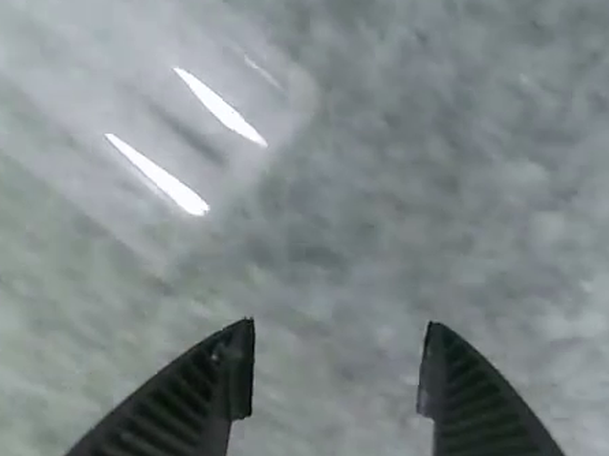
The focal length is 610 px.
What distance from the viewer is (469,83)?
0.137 meters

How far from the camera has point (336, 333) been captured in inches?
6.15

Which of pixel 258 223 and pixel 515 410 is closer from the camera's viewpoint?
pixel 515 410

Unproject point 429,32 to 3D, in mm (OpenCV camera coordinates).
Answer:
(27, -42, 134)

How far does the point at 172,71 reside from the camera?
13.7cm

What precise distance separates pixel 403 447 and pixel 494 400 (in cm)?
6.7

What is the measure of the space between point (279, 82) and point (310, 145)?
16 millimetres

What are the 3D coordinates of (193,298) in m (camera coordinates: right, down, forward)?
(-0.028, 0.017, 0.153)

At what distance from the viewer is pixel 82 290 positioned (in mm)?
152

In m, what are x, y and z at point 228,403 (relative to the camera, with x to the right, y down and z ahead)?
(-0.014, 0.033, 0.117)

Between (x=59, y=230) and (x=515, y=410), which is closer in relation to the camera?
(x=515, y=410)

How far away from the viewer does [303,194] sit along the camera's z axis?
0.146 metres

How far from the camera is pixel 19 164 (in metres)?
0.143

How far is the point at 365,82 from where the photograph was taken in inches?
5.44

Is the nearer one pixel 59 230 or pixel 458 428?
pixel 458 428

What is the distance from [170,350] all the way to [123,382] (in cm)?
1.5

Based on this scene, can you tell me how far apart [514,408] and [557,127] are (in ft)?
0.226

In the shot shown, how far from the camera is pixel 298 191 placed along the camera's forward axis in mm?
146

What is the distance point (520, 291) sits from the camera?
0.153 m

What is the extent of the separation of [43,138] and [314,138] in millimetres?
61

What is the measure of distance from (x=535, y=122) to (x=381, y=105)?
3.6 centimetres
